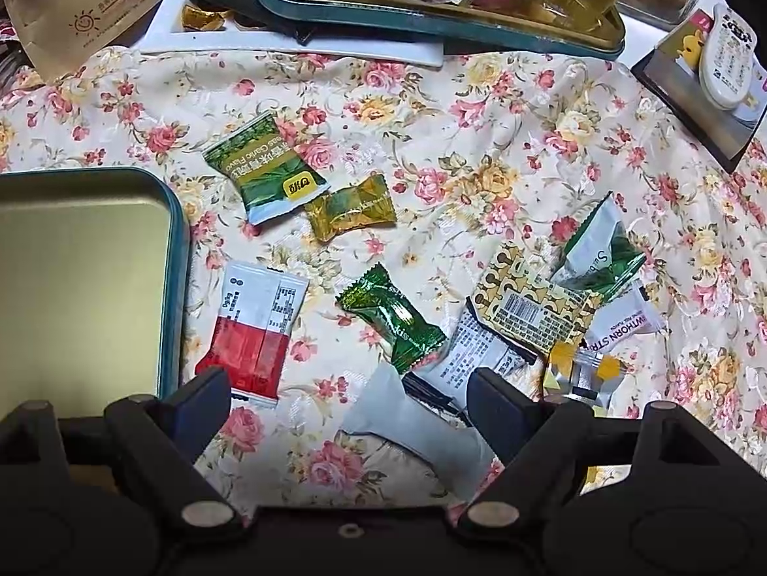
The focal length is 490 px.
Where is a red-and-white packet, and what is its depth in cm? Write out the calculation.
Pixel: (257, 330)
Opposite edges: (217, 319), (288, 340)
Size in pixels = sqrt((288 - 217)**2 + (340 - 319)**2) = 74 px
Actual size ~ 4.0 cm
Depth = focal length * actual size / size in pixels = 490 * 4.0 / 74 = 26.5 cm
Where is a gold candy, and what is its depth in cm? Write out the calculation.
Pixel: (352, 210)
Opposite edges: (311, 227), (390, 197)
Size in pixels = sqrt((390 - 311)**2 + (227 - 197)**2) = 85 px
Actual size ~ 5.0 cm
Depth = focal length * actual size / size in pixels = 490 * 5.0 / 85 = 28.8 cm
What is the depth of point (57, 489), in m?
0.054
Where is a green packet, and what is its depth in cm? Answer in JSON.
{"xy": [270, 172], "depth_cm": 28.5}
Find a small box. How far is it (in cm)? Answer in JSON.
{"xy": [697, 99], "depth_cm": 31.6}
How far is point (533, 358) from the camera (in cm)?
24.7
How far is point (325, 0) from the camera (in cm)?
29.0
